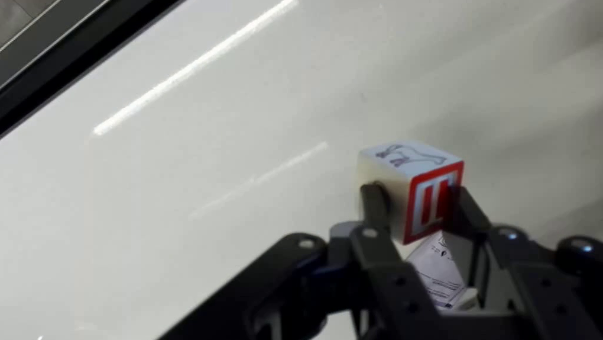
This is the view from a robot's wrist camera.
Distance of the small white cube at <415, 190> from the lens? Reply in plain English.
From the lens, the small white cube at <415, 190> is about 6.1 in away.
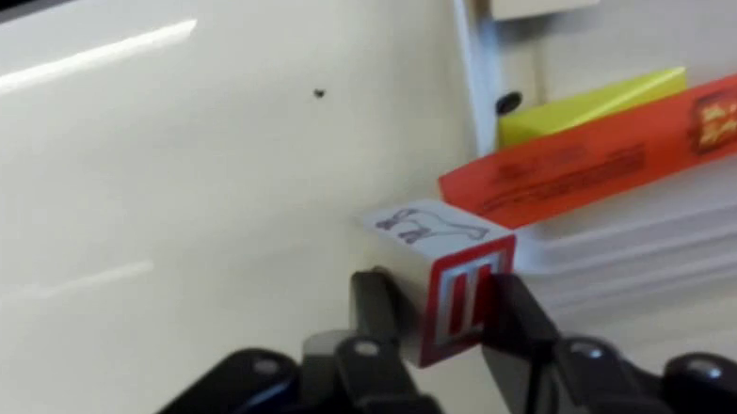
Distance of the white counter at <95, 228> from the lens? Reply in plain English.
From the lens, the white counter at <95, 228> is about 11.1 in away.
